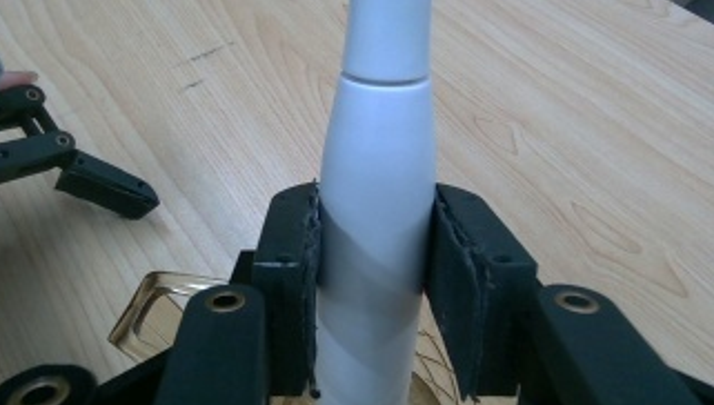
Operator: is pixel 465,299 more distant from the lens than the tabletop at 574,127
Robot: no
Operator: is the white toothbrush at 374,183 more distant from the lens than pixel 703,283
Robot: no
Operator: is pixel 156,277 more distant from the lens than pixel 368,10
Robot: yes
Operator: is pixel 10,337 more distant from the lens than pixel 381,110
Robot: yes
